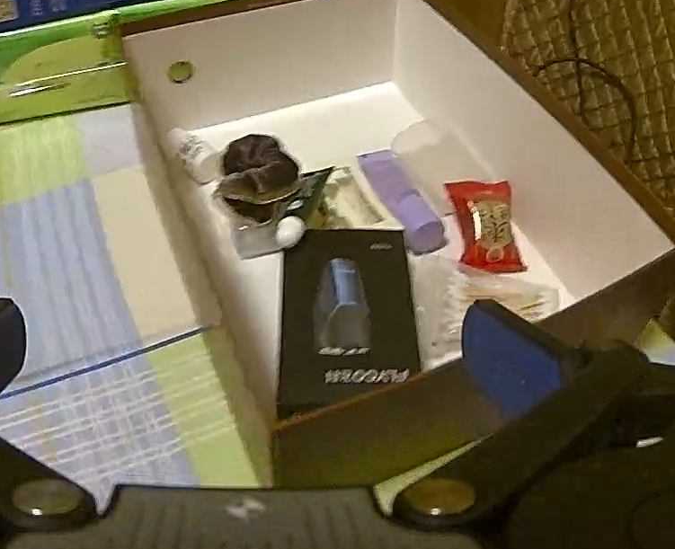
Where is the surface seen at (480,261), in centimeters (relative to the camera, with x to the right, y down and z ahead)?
(10.1, -0.7, 46.6)

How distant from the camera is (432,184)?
52.1cm

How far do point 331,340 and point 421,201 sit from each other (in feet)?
0.473

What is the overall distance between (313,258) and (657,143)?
61.1 cm

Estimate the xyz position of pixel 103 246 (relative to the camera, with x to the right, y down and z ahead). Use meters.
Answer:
(-0.169, -0.017, 0.466)

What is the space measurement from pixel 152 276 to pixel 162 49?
0.570ft

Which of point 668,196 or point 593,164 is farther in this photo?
point 668,196

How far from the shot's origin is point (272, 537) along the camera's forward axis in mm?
60

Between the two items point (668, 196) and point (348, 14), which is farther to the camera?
point (668, 196)

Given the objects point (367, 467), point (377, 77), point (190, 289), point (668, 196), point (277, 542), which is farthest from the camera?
point (668, 196)

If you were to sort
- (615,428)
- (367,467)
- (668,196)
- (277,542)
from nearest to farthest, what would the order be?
(277,542)
(615,428)
(367,467)
(668,196)

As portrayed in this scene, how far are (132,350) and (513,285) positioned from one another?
257 millimetres

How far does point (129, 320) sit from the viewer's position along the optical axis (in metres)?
0.428

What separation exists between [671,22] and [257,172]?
615mm

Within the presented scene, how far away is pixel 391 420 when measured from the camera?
0.297 meters

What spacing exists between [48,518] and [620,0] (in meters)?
0.910

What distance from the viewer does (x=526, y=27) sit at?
93.9cm

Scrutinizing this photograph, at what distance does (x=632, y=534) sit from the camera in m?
0.059

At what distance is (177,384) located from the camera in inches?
15.72

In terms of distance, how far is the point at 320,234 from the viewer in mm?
432

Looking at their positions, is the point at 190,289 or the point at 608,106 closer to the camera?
the point at 190,289

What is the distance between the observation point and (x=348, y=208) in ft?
1.556

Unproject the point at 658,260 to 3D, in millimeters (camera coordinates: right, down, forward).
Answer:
(169, -1, 324)
